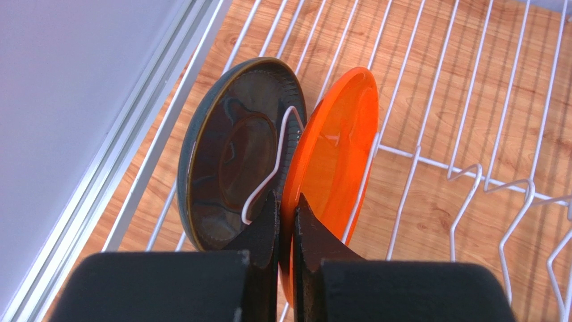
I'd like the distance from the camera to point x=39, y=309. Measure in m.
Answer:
0.262
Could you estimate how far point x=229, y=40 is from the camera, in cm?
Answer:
30.4
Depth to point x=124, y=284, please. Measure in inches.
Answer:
1.2
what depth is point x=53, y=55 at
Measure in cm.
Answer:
25.3
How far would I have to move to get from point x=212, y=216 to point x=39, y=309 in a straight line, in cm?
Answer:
22.6
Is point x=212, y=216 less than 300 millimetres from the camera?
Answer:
Yes.
